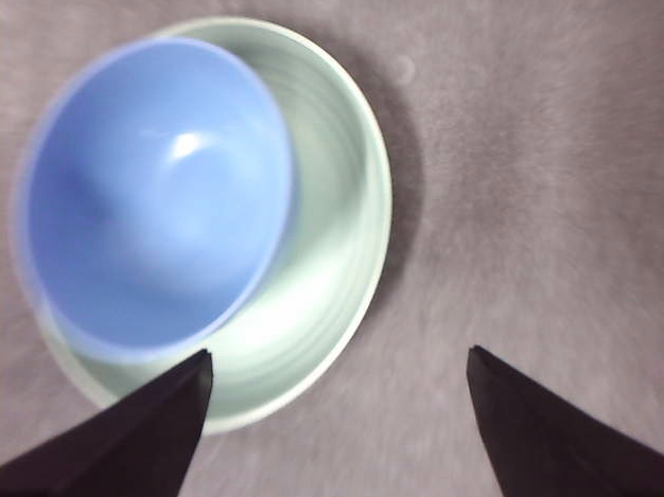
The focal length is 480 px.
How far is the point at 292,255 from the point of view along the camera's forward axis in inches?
9.61

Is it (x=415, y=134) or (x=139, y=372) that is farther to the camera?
(x=139, y=372)

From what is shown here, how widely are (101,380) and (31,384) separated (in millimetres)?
74

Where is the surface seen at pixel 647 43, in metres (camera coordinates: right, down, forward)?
(0.138, -0.090, 0.207)

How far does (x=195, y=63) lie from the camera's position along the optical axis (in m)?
0.224

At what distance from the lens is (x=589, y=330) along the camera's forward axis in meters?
0.200

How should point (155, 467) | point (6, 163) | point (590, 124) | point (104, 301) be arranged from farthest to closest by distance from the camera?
point (6, 163), point (104, 301), point (590, 124), point (155, 467)

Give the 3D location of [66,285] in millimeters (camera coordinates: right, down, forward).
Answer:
(-126, 18, 229)

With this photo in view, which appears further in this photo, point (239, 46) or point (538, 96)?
point (239, 46)

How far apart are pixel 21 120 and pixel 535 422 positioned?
1.153ft

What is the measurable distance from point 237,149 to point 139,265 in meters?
0.081

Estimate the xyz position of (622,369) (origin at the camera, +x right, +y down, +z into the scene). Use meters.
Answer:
(0.118, 0.049, 0.194)

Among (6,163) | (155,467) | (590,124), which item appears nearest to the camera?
(155,467)

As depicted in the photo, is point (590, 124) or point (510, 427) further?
point (590, 124)

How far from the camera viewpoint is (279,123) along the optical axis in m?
0.211

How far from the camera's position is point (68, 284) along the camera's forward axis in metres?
0.231

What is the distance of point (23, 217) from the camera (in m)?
0.227

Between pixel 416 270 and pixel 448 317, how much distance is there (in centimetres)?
2.6

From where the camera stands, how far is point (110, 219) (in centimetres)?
25.9

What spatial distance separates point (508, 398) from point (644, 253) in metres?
0.141

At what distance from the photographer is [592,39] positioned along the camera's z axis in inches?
8.45

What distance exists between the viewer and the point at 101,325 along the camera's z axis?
0.711 feet

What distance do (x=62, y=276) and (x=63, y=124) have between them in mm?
73
